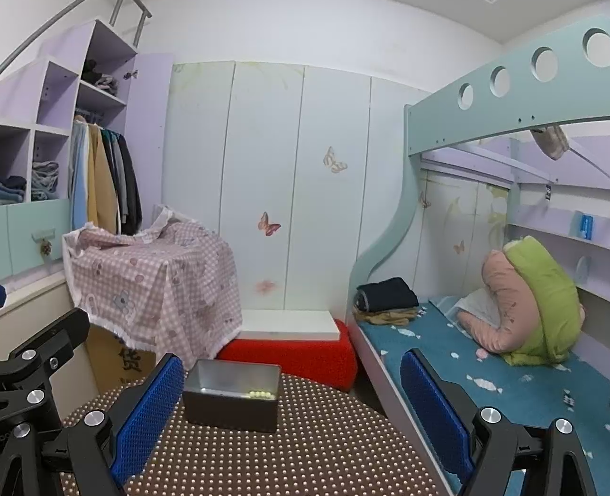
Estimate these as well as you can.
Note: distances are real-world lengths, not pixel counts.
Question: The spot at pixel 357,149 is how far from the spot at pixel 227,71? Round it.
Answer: Approximately 3 feet.

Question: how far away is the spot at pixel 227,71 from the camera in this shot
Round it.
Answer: Approximately 5 feet.

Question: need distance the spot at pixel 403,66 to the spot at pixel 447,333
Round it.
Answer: Approximately 5 feet.

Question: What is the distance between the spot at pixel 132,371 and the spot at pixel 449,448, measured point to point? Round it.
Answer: Approximately 4 feet.

